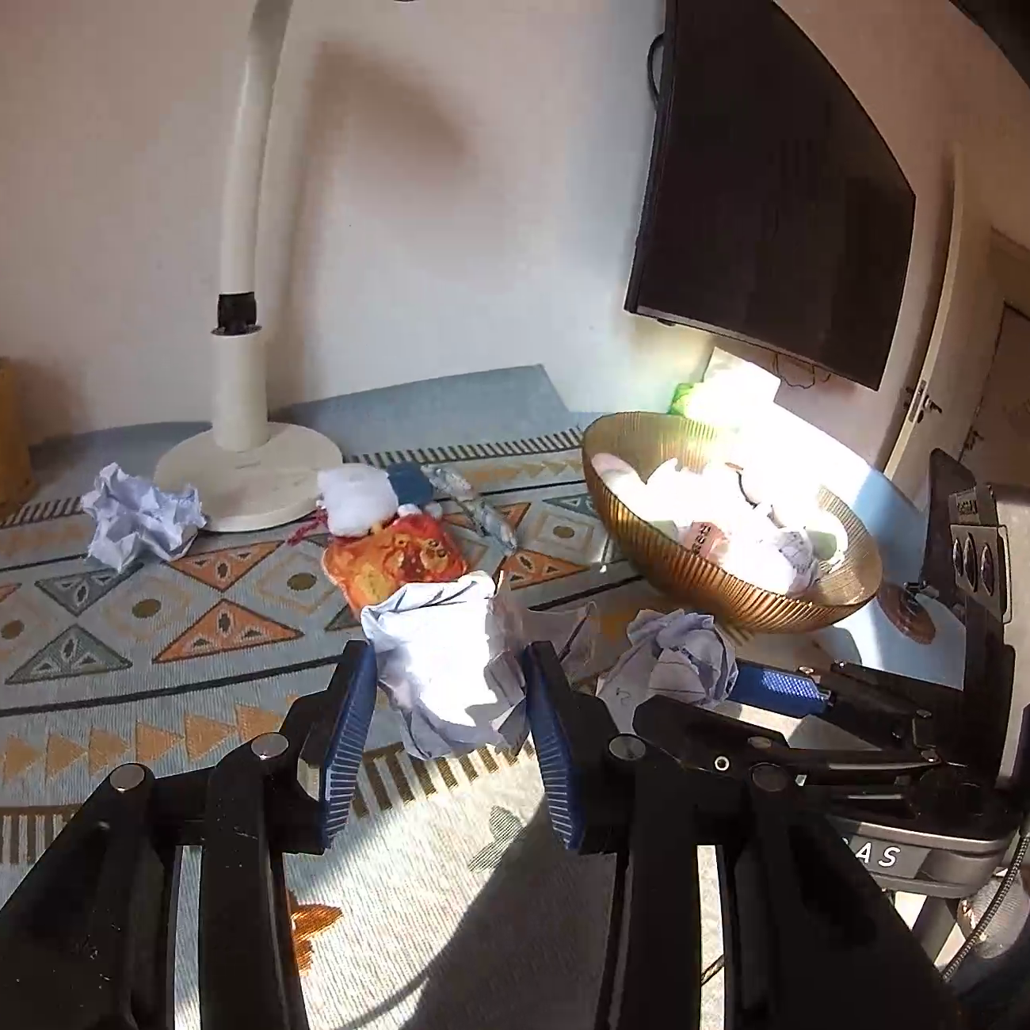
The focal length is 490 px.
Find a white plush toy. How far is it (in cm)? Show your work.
Position in the image: (359, 491)
Opposite edges: (322, 508), (393, 488)
Apparent span = √((393 - 322)² + (508 - 488)²) = 74 px
True span ≈ 4.9 cm
Depth = focal length · true span / apparent span = 490 · 4.9 / 74 = 32.4 cm
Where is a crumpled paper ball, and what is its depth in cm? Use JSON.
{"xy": [445, 664], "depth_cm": 11.5}
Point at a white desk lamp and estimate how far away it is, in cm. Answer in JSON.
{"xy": [249, 467], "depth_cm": 35.6}
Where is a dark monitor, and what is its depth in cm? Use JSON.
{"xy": [769, 191], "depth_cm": 38.4}
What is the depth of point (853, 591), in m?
0.27
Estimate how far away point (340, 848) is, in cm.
16.1
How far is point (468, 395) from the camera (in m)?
0.50
